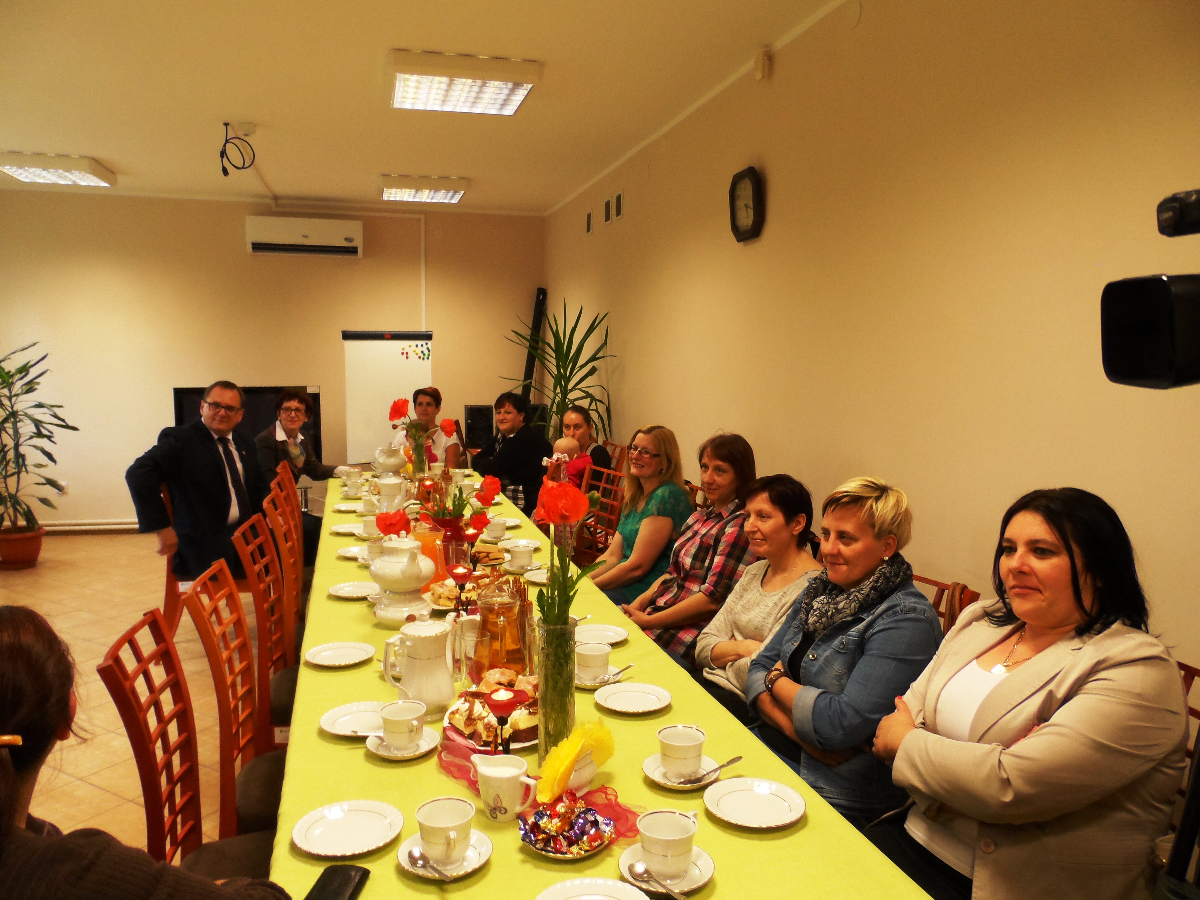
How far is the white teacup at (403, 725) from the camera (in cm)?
152.6
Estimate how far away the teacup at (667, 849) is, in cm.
120.5
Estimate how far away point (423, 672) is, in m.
1.687
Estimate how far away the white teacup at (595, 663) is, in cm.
191.5
